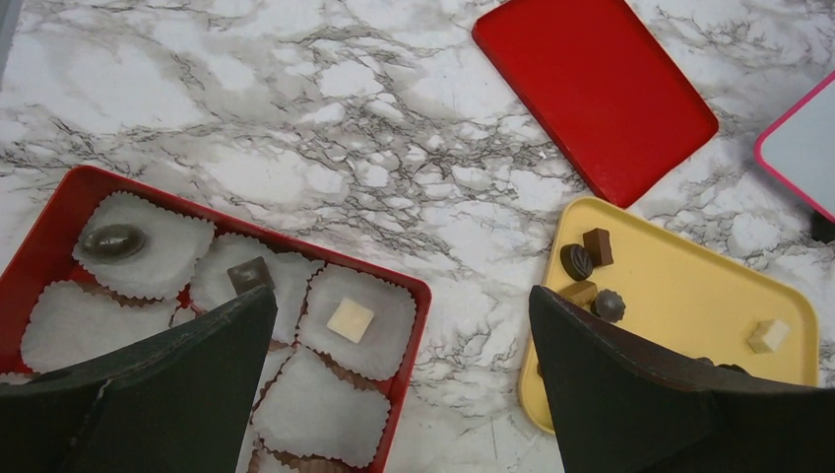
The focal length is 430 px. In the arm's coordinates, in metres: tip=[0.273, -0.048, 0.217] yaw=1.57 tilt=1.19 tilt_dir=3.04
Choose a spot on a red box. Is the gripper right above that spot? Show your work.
Red box: pixel (41, 265)
Spot straight below the gripper: (352, 340)
Gap right in the picture ~ -0.201 m
Gap up in the picture ~ 0.043 m
Picture right, in the arm's axes = (cos(yaw), sin(yaw)) = (cos(1.57), sin(1.57)) = (0.001, 1.000)
Picture up, in the arm's axes = (-sin(yaw), cos(yaw)) = (-1.000, 0.001)
Move = gap right * picture right + gap up * picture up = -0.201 * (0.001, 1.000) + 0.043 * (-1.000, 0.001) = (-0.043, -0.201) m
Target = tip + move = (0.273, -0.048) + (-0.043, -0.201) = (0.230, -0.249) m
Length of the move = sqrt((-0.043)**2 + (-0.201)**2) = 0.206 m
Lined up (within 0.02 m)? 0.206 >= 0.02, so no
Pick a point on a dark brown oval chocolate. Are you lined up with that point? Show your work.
Dark brown oval chocolate: pixel (575, 258)
Spot straight below the gripper: (352, 340)
Gap right in the picture ~ 0.198 m
Gap up in the picture ~ 0.075 m
Picture right, in the arm's axes = (cos(yaw), sin(yaw)) = (cos(1.57), sin(1.57)) = (0.001, 1.000)
Picture up, in the arm's axes = (-sin(yaw), cos(yaw)) = (-1.000, 0.001)
Move = gap right * picture right + gap up * picture up = 0.198 * (0.001, 1.000) + 0.075 * (-1.000, 0.001) = (-0.075, 0.198) m
Target = tip + move = (0.273, -0.048) + (-0.075, 0.198) = (0.198, 0.150) m
Length of the move = sqrt((-0.075)**2 + 0.198**2) = 0.212 m
Lined up (within 0.02 m)? 0.212 >= 0.02, so no
